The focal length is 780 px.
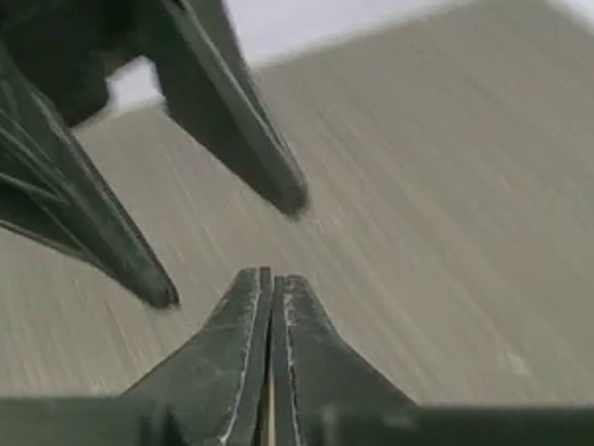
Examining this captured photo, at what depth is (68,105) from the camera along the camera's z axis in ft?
0.808

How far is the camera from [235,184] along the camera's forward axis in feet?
2.247

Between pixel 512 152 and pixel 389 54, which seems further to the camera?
pixel 389 54

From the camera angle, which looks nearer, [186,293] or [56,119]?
[56,119]

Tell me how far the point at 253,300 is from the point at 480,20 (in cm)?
79.6

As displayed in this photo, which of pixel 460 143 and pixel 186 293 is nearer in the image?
pixel 186 293

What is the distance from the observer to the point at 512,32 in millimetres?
831

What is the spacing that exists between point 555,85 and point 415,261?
277 millimetres

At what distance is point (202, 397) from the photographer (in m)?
0.083

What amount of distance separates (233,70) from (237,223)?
43.2cm

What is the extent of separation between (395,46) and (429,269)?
318 mm

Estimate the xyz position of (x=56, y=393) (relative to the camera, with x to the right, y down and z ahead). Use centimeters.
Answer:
(-16.9, 11.9, 54.1)

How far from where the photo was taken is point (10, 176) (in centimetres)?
21.2

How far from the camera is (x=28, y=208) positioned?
22.9 centimetres

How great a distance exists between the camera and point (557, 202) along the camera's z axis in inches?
25.36

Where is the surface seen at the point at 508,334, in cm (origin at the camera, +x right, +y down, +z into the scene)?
(15.0, 7.9, 55.3)

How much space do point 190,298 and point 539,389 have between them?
0.261 m

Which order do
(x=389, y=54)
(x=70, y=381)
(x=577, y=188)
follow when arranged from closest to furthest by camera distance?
1. (x=70, y=381)
2. (x=577, y=188)
3. (x=389, y=54)

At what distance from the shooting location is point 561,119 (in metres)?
0.720

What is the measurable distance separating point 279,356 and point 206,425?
2.6 centimetres

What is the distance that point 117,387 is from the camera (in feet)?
1.777

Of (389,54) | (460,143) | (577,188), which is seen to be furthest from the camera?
(389,54)

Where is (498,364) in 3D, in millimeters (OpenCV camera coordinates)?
(138, 97, 536)
